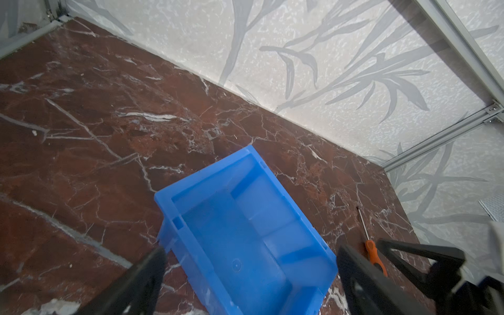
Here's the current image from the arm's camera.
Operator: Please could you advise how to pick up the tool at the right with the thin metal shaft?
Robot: Grip it gently by its orange handle and keep the tip pointed away from people.
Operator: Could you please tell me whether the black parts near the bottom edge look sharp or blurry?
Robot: They look rather blurry.
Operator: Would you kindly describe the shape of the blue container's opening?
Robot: It is roughly rectangular.
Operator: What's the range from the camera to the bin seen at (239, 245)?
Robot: around 29.9 cm
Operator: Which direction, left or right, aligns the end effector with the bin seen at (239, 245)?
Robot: left
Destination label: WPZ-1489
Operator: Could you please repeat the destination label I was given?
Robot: WPZ-1489
